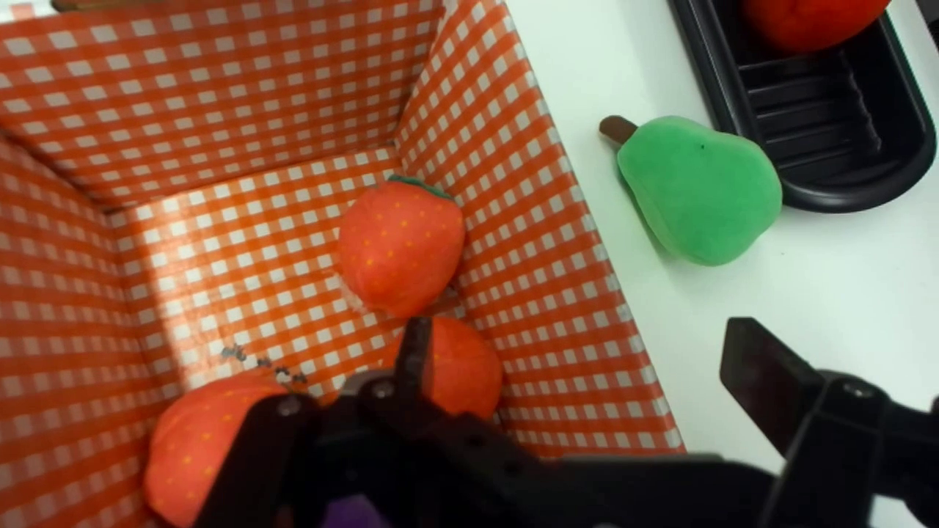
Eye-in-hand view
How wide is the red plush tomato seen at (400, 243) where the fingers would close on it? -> 0.050m
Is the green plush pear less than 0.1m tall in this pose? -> Yes
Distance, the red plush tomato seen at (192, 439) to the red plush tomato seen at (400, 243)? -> 0.096m
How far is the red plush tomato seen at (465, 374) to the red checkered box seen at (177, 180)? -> 0.141m
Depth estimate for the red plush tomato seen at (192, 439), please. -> 0.174m
